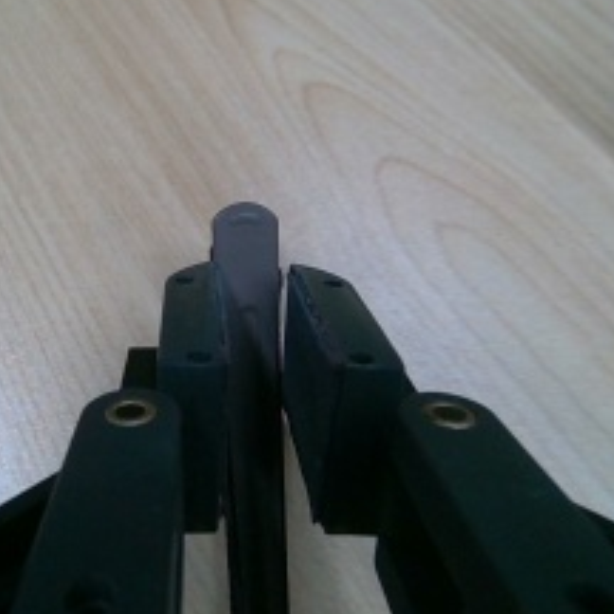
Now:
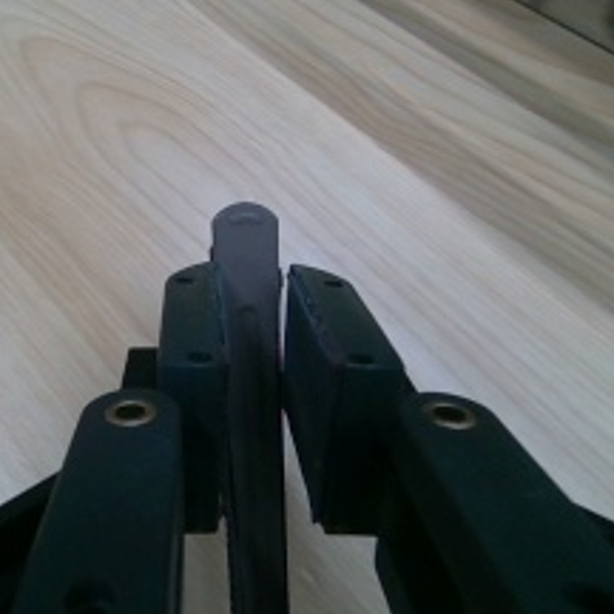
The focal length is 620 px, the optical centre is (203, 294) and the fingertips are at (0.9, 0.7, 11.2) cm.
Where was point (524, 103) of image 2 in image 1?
out of view
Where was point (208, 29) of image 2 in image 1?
[534, 104]
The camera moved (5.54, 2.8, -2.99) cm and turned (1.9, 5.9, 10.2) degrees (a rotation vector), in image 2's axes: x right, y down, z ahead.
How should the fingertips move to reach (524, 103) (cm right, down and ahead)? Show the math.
Match in image 1: out of view, so can't triangulate
Estimated depth: about 16.8 cm
Right of the camera = (x - centre x) * depth / focal length = (524 - 203) * 16.8 / 620 = 8.7 cm
Down from the camera = (y - centre y) * depth / focal length = (103 - 294) * 16.8 / 620 = -5.2 cm
From the fingertips = (right, down, depth) - fingertips = (8.7, -5.2, 16.8) - (0.9, 0.7, 11.2) = (7.8, -5.9, 5.6) cm
Between the fingers? no
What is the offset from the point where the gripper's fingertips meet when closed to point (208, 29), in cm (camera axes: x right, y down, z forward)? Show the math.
Match in image 1: (534, 104)
Lens distortion: small
Without the rotation = (534, 104) rotated by (-1.9, -5.9, -10.2) degrees = (419, 87)
Parallax in x = 419 - 208 = 211 px
Pixels from centre = 419 - 203 = 216 px
Depth = (focal length * move right - pixels from centre * move ahead) / parallax = (620 * 5.54 - 216 * (-2.99)) / 211 = (3434.8 - (-645.84)) / 211 = 4080.64 / 211 = 19.3 cm
Right of the camera = (x - centre x) * depth / focal length = (208 - 203) * 19.3 / 620 = 0.2 cm
Down from the camera = (y - centre y) * depth / focal length = (29 - 294) * 19.3 / 620 = -8.2 cm
From the fingertips = (right, down, depth) - fingertips = (0.2, -8.2, 19.3) - (0.9, 0.7, 11.2) = (-0.7, -8.9, 8.1) cm
Between the fingers? no
